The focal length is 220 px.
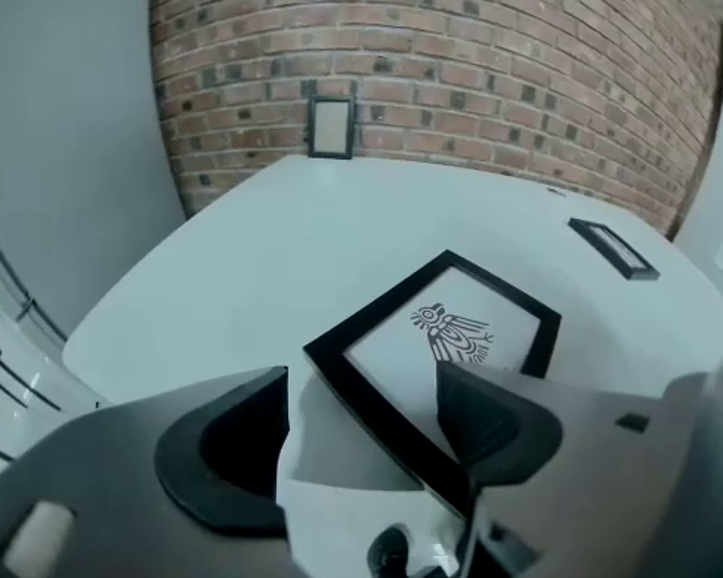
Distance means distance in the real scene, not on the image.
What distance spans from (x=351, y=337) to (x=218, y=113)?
68.3 centimetres

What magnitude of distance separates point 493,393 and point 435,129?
23.32 inches

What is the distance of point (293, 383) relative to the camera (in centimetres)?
11.7

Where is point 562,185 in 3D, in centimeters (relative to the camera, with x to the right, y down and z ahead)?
(63.5, -30.3, 50.8)

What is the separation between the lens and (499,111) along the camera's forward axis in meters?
0.40

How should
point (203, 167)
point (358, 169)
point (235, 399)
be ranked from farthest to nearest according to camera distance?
point (203, 167)
point (358, 169)
point (235, 399)

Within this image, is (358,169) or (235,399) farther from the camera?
(358,169)

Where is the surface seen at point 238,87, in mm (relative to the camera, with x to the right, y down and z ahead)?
(-314, -492, 381)

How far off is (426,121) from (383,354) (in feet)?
1.84

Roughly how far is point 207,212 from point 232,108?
0.41 meters

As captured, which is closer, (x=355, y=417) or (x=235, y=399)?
(x=235, y=399)

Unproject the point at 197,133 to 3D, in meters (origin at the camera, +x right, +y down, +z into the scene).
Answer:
(-0.474, -0.426, 0.455)

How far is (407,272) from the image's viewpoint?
0.19 m

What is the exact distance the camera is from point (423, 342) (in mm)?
129

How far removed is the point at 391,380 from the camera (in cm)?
11.9

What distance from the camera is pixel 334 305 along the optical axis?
16.3 centimetres

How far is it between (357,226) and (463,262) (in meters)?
0.13

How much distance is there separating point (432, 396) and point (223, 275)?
7.18 inches

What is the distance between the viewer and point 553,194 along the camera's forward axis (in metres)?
0.43

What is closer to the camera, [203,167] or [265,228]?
[265,228]

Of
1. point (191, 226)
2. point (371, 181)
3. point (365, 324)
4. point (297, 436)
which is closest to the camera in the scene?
point (297, 436)

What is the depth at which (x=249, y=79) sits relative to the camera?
0.37 meters

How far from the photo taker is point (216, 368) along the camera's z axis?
121mm
